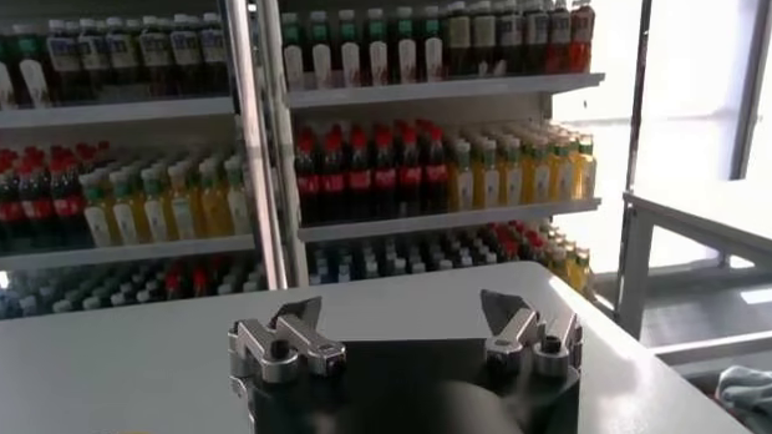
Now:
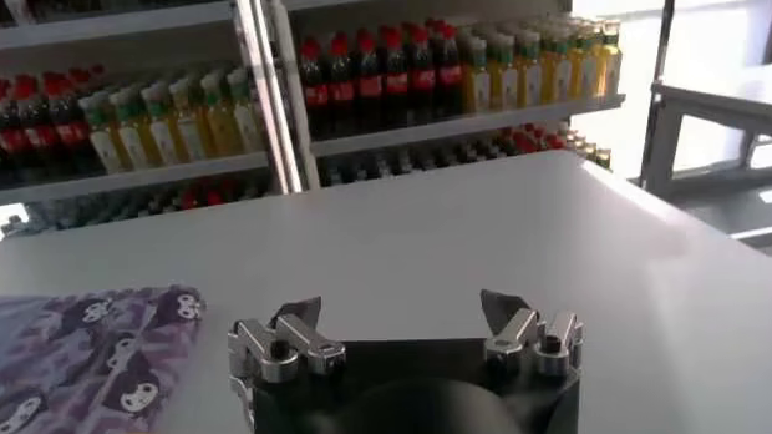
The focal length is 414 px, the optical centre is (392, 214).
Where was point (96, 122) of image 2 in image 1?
[93, 198]
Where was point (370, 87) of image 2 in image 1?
[359, 180]
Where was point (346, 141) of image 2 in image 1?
[333, 229]
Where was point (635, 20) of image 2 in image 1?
[609, 126]
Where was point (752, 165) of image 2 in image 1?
[732, 264]
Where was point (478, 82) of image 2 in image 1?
[462, 181]
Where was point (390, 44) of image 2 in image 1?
[381, 142]
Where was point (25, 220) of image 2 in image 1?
[4, 286]
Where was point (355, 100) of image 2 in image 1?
[345, 191]
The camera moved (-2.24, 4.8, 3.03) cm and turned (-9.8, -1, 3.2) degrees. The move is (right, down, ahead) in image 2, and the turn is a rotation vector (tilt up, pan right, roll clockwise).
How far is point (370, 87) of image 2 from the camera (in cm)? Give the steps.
Match in image 1: (359, 180)
Lens distortion: small
With the camera's turn undone = (359, 180) rotated by (9.8, 1, -3.2) degrees = (362, 109)
Shift in y = 109 - 87 = 22 px
Pixels from centre = 109 - 214 = -105 px
Depth = (focal length × move down - pixels from centre × move ahead) / shift = (414 × 4.8 - (-105) × 3.03) / 22 = (1987.2 - (-318.15)) / 22 = 2305.35 / 22 = 104.8 cm
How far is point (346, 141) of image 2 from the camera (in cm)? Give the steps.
Match in image 1: (333, 229)
Lens distortion: small
With the camera's turn undone = (333, 229) rotated by (9.8, 1, -3.2) degrees = (339, 161)
Shift in y = 161 - 141 = 20 px
Pixels from centre = 161 - 214 = -53 px
Depth = (focal length × move down - pixels from centre × move ahead) / shift = (414 × 4.8 - (-53) × 3.03) / 20 = (1987.2 - (-160.59)) / 20 = 2147.79 / 20 = 107.4 cm
